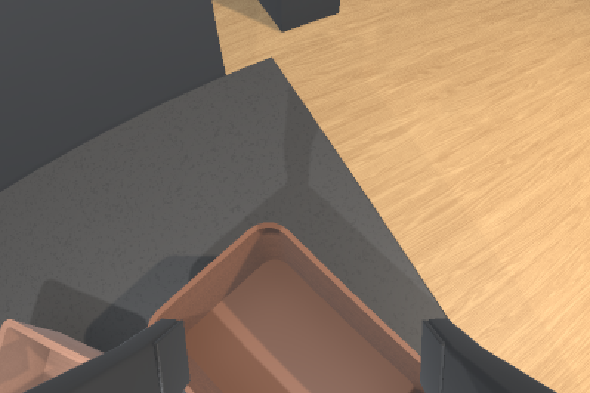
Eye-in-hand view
1. Quick one: depth of the bin located at (300,371)?
A. 14.4 centimeters
B. 30.9 centimeters
B
2. Tell me the sideways distance I'd have to cover to line up with the bin located at (300,371). Give it in cm.
left by 1.3 centimeters
3. For the hand to aim right at the bin located at (300,371), up or down according to its camera?
A. up
B. down
B
